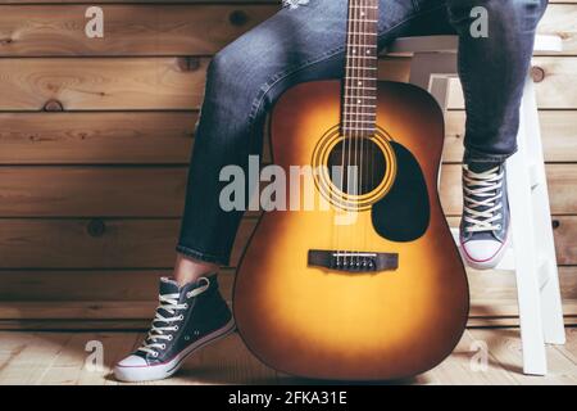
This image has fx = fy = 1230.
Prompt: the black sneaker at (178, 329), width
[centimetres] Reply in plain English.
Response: I'd estimate 10 cm.

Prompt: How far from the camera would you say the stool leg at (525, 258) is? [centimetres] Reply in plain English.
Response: 217 cm, roughly.

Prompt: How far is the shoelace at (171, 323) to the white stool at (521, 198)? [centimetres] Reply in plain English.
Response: Straight line: 65 cm.

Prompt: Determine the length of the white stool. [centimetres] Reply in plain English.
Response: Roughly 63 cm at its longest.

